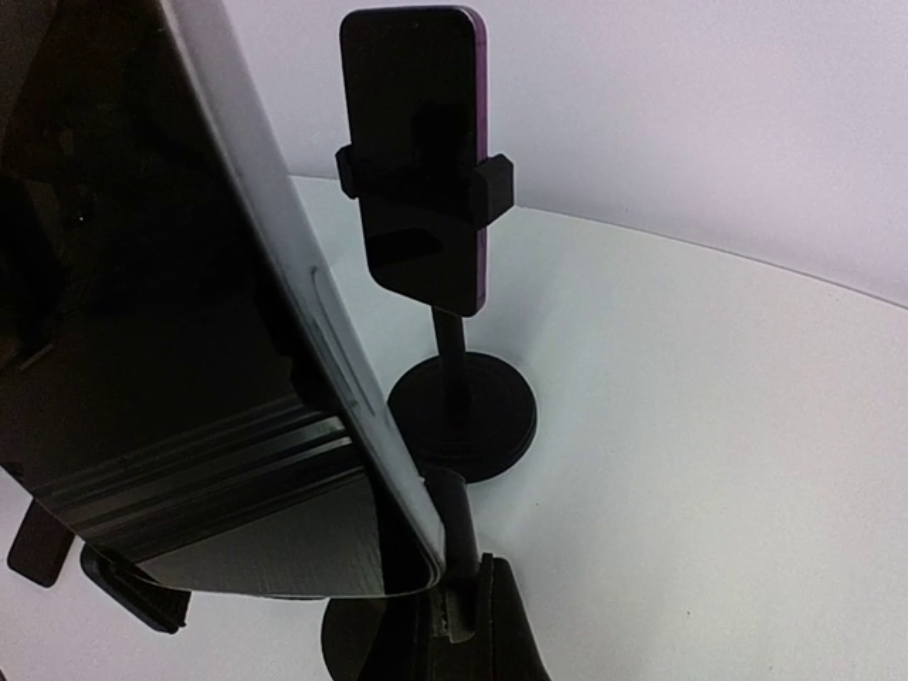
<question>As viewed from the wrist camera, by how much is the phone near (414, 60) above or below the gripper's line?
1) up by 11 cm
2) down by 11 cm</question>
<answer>1) up by 11 cm</answer>
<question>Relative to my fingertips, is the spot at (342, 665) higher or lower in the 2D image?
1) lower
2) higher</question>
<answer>1) lower</answer>
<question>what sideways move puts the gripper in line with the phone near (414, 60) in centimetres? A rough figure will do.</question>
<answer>Left by 1 cm.</answer>
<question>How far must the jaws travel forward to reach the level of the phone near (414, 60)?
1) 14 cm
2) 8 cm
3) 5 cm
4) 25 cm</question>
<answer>1) 14 cm</answer>
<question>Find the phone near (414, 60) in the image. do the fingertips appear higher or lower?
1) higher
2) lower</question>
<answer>2) lower</answer>
